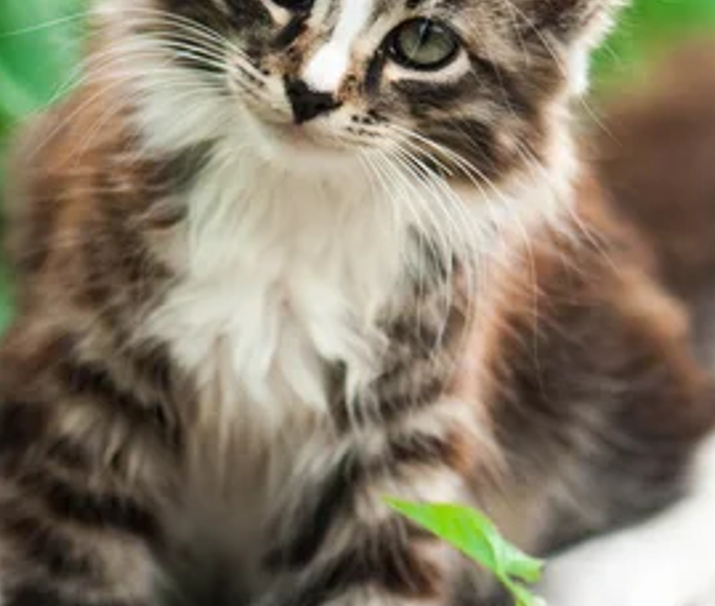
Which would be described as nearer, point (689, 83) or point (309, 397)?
point (309, 397)

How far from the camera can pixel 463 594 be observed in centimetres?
188

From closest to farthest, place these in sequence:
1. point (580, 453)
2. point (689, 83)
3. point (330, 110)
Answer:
1. point (330, 110)
2. point (580, 453)
3. point (689, 83)

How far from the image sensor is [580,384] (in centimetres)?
199

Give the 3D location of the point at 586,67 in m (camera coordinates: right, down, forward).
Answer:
(0.21, -0.22, 1.86)

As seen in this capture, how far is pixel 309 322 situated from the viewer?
1734 mm

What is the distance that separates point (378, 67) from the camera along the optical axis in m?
1.67

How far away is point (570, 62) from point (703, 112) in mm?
1695

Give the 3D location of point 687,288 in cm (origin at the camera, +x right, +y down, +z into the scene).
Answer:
(51, -2, 305)

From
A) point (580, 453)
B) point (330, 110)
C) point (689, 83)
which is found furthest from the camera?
point (689, 83)

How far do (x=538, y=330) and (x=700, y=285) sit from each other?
1273mm

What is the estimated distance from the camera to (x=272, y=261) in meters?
1.74

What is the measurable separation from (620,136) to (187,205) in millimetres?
1504

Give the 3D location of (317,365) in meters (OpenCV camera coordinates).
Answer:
(-0.03, 0.05, 1.75)

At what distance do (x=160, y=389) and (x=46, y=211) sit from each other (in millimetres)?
289

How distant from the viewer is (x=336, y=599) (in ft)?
5.88

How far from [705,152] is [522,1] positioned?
1673 mm

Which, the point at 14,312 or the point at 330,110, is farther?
the point at 14,312

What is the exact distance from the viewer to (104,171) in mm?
1812

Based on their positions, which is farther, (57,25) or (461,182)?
(57,25)

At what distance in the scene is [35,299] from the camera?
1870 millimetres

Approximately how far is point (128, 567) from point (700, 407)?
69 cm

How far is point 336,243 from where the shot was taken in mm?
1746
